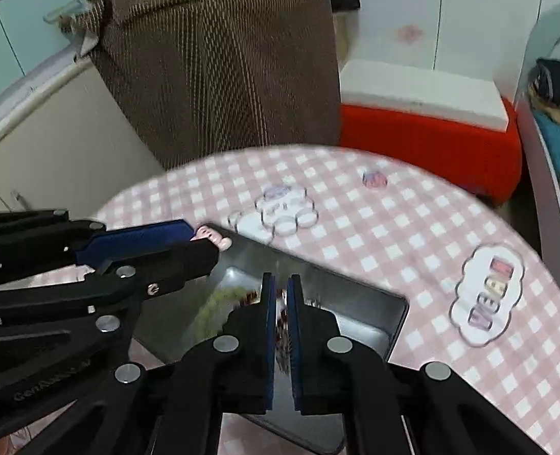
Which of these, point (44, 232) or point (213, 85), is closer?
point (44, 232)

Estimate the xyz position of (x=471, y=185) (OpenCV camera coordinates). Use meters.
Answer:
(0.694, -0.142, 0.983)

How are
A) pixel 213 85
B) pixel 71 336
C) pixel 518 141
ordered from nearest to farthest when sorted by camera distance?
pixel 71 336 < pixel 213 85 < pixel 518 141

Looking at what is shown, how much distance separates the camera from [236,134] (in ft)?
2.18

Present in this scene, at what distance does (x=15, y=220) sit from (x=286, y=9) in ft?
2.32

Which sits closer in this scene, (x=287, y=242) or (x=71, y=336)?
(x=71, y=336)

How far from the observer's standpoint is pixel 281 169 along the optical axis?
1.088 feet

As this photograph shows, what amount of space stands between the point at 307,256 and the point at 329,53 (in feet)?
2.53

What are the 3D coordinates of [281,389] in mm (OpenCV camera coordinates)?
(1, 110, 194)

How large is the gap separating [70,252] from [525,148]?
1.22 metres

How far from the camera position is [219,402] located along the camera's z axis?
0.223 ft

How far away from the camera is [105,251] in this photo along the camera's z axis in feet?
0.40

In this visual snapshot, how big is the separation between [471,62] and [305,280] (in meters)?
1.23

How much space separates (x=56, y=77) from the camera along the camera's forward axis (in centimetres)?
60.9

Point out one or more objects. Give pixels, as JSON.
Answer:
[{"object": "chain", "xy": [281, 322]}]

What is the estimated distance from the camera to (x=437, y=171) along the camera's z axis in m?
1.01

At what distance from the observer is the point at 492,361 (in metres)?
0.18

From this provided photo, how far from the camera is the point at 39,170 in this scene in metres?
0.62
